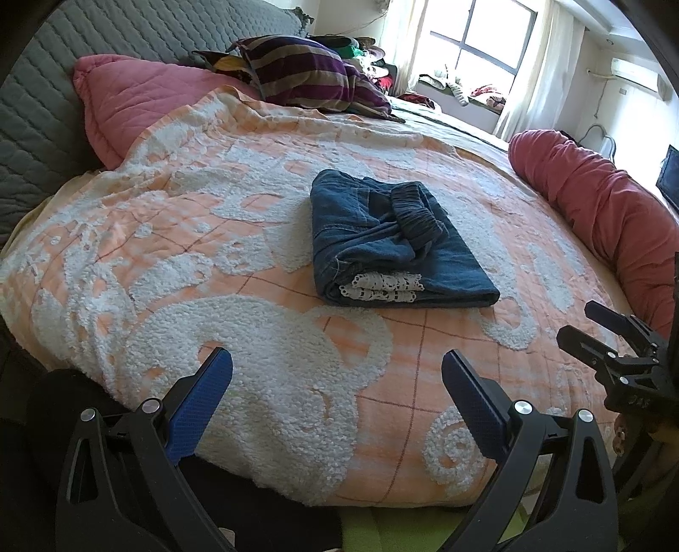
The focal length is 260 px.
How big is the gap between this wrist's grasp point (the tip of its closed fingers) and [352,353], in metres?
0.065

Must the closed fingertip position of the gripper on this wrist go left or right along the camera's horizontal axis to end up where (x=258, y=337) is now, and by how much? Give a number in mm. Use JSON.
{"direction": "left", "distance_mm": 58}

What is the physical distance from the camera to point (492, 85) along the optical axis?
2.031 metres

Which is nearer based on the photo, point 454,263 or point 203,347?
point 203,347

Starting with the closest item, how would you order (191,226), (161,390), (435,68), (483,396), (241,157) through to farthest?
(483,396), (161,390), (191,226), (241,157), (435,68)

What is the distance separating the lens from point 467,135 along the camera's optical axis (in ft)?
3.425

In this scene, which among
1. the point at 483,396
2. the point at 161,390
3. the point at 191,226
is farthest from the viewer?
the point at 191,226

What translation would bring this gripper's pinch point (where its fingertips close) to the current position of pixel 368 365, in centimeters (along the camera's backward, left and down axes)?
(-5.6, -2.4, 2.9)

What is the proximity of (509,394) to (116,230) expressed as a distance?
0.433 m

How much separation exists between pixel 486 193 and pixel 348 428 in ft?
1.922

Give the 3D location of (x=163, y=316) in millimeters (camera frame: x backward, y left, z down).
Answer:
(-173, 138, 29)

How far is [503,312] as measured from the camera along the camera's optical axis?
0.247m

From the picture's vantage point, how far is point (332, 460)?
13.9cm

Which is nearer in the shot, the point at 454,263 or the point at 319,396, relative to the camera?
the point at 319,396

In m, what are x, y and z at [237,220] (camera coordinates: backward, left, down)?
(-0.283, 0.115, -0.069)

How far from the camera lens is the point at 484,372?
0.191 metres

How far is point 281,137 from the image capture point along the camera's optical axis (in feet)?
1.614

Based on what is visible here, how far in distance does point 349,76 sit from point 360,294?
833mm

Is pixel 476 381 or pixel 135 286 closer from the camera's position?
pixel 476 381

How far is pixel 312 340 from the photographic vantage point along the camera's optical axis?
193mm

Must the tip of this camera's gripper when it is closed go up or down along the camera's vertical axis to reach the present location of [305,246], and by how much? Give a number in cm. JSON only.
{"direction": "up", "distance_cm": 7.0}

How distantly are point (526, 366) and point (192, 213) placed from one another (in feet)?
1.319

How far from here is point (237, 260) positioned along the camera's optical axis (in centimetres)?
23.6

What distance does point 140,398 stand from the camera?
0.438ft

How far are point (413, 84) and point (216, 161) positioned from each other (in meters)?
2.586

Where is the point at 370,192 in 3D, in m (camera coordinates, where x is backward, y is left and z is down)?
(-0.284, -0.038, -0.099)

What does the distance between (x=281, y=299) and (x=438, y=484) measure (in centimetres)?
19.3
